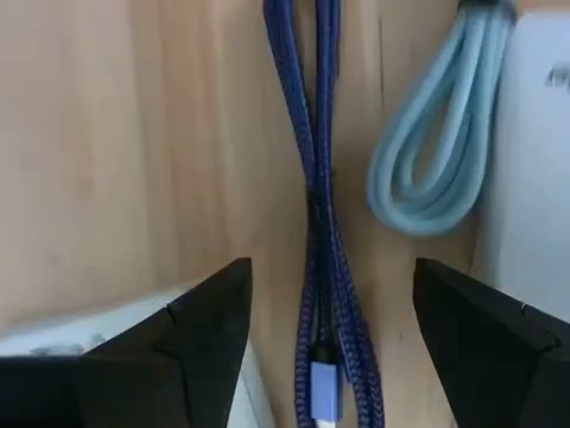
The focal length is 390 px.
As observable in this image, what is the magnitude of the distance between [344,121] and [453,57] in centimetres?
3.2

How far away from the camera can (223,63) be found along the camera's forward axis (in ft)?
0.375

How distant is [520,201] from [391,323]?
48 mm

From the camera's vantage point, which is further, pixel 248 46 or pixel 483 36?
pixel 248 46

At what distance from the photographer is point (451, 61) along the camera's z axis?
0.093 m

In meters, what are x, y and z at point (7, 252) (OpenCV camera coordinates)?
(-0.092, 0.013, 0.131)

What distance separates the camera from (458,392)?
82 millimetres

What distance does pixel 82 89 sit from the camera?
12.3 cm

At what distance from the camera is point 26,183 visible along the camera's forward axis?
0.128 m

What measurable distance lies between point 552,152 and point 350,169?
49mm

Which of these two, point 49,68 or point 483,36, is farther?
point 49,68

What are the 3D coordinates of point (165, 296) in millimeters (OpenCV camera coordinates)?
(-37, 25, 121)

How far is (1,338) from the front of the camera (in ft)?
0.431

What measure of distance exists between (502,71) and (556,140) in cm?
2.1

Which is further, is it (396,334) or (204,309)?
(396,334)

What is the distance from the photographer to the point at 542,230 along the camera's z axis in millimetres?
89

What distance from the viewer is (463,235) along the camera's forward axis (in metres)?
0.104
